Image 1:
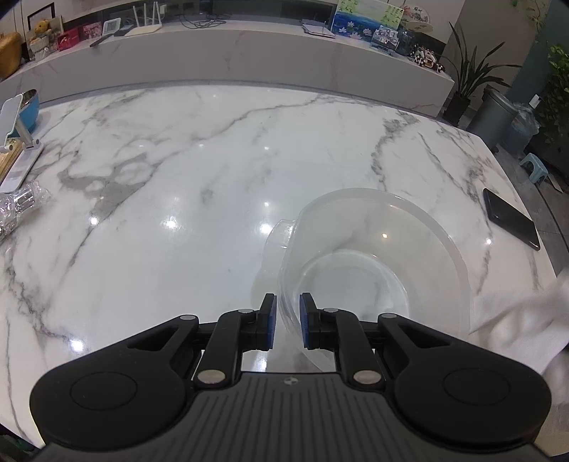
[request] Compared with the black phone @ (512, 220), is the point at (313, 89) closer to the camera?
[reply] no
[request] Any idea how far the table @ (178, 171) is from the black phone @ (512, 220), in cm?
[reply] 55 cm
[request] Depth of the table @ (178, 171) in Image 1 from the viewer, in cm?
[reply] 30 cm
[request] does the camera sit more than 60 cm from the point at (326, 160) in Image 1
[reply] no
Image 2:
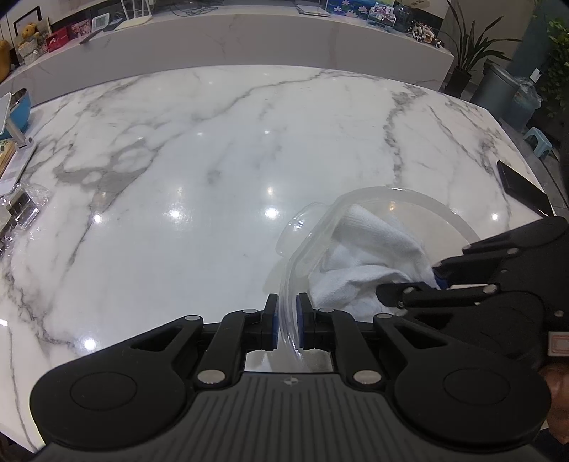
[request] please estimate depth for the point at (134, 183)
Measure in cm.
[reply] 25 cm
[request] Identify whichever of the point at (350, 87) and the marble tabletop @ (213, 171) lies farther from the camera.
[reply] the point at (350, 87)
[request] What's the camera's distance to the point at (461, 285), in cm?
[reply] 16 cm
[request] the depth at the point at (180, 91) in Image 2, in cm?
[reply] 34 cm
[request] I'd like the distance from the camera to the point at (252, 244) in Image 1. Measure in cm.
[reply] 26 cm
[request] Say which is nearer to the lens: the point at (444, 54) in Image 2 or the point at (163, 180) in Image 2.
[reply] the point at (163, 180) in Image 2
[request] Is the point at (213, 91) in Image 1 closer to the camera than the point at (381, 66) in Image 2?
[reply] yes
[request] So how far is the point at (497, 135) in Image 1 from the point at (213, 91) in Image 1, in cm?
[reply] 179 cm
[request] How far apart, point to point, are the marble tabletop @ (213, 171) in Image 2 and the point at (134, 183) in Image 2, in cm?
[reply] 9 cm
